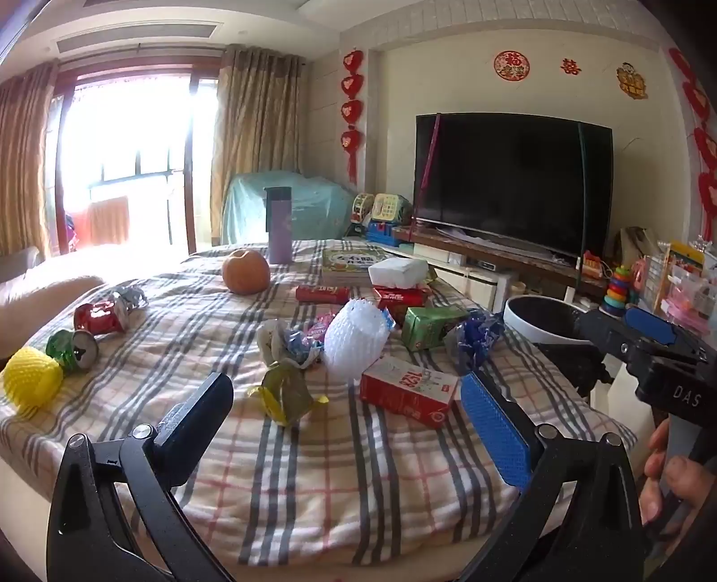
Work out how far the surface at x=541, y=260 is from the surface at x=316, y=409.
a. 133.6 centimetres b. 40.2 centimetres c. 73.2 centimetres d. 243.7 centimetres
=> a. 133.6 centimetres
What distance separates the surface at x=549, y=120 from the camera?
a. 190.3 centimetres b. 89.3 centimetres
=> b. 89.3 centimetres
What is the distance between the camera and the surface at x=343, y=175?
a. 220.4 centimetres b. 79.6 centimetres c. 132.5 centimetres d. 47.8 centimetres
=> a. 220.4 centimetres
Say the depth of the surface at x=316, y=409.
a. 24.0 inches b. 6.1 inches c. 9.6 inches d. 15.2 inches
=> c. 9.6 inches
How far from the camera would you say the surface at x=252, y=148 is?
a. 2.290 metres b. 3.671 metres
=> a. 2.290 metres
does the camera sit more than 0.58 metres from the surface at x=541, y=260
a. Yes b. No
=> a. Yes
